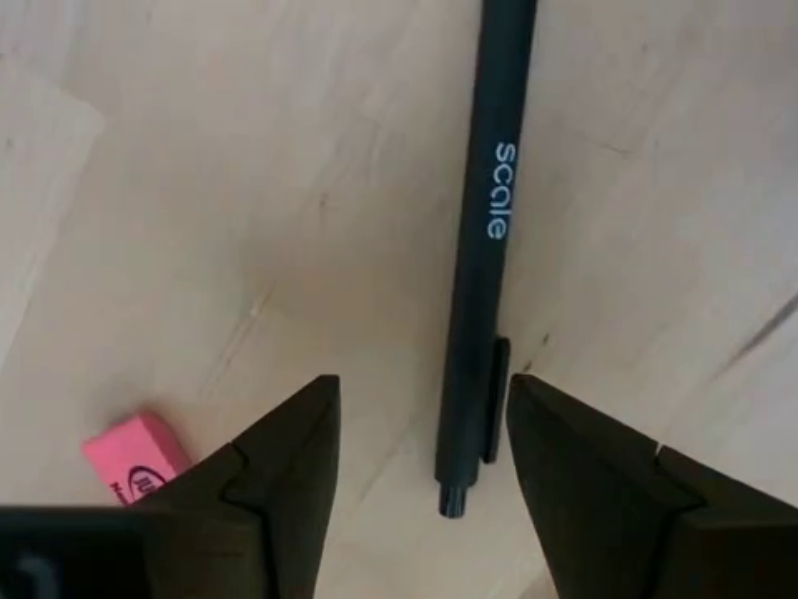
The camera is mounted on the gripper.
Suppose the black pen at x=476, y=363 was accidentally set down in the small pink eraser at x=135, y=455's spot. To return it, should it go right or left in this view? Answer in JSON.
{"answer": "right"}

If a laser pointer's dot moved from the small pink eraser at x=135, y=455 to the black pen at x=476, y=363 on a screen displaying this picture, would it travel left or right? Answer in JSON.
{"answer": "right"}

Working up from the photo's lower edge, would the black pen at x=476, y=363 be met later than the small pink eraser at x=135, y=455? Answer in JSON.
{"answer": "yes"}

